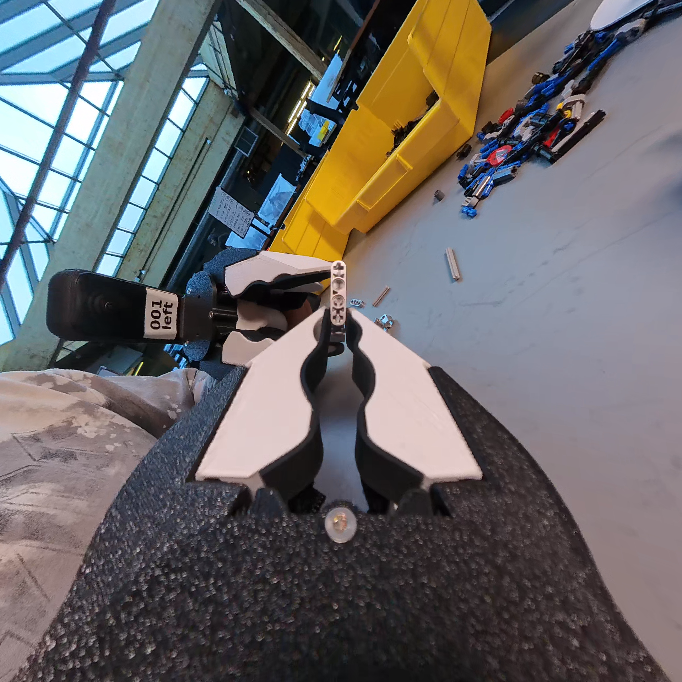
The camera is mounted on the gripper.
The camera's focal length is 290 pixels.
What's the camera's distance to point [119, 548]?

It's roughly 5 cm from the lens.

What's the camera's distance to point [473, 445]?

It's roughly 7 cm from the lens.

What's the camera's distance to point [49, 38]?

It's roughly 390 cm from the lens.

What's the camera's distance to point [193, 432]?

It's roughly 7 cm from the lens.

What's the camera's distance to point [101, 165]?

It's roughly 407 cm from the lens.

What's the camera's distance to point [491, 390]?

It's roughly 14 cm from the lens.

